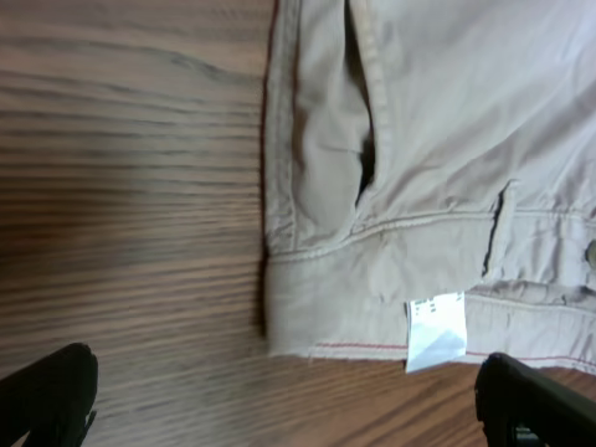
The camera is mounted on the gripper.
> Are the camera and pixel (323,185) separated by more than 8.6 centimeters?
yes
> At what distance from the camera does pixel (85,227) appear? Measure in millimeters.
137 millimeters
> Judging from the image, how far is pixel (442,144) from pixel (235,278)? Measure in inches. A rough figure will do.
5 inches
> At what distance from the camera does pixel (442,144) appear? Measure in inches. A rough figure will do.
8 inches
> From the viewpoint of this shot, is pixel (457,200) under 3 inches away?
no
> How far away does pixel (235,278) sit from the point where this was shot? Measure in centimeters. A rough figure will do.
16 centimeters
